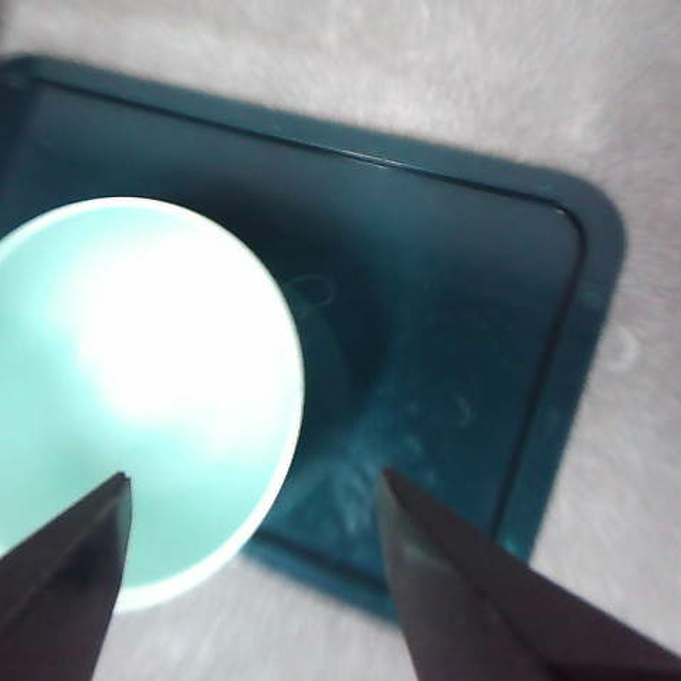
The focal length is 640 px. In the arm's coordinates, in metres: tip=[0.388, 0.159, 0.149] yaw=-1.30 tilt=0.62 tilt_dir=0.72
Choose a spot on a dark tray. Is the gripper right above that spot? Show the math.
Dark tray: pixel (446, 275)
Spot straight below the gripper: (341, 475)
Gap right in the picture: about 0.038 m
Gap up in the picture: about 0.070 m
Picture right, in the arm's axes = (cos(yaw), sin(yaw)) = (cos(-1.30), sin(-1.30)) = (0.267, -0.964)
Picture up, in the arm's axes = (-sin(yaw), cos(yaw)) = (0.964, 0.267)
Move = gap right * picture right + gap up * picture up = 0.038 * (0.267, -0.964) + 0.070 * (0.964, 0.267) = (0.078, -0.018) m
Goal = tip + move = (0.388, 0.159) + (0.078, -0.018) = (0.466, 0.141) m
Distance to move = sqrt(0.078^2 + (-0.018)^2) = 0.080 m
Lined up (within 0.02 m)? 0.080 >= 0.02, so no
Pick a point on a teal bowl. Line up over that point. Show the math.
Teal bowl: pixel (118, 339)
Spot straight below the gripper: (341, 475)
Gap right in the picture: about -0.085 m
Gap up in the picture: about 0.050 m
Picture right, in the arm's axes = (cos(yaw), sin(yaw)) = (cos(-1.30), sin(-1.30)) = (0.267, -0.964)
Picture up, in the arm's axes = (-sin(yaw), cos(yaw)) = (0.964, 0.267)
Move = gap right * picture right + gap up * picture up = -0.085 * (0.267, -0.964) + 0.050 * (0.964, 0.267) = (0.026, 0.095) m
Goal = tip + move = (0.388, 0.159) + (0.026, 0.095) = (0.414, 0.254) m
Distance to move = sqrt(0.026^2 + 0.095^2) = 0.098 m
Lined up to begin with (within 0.02 m)? 0.098 >= 0.02, so no
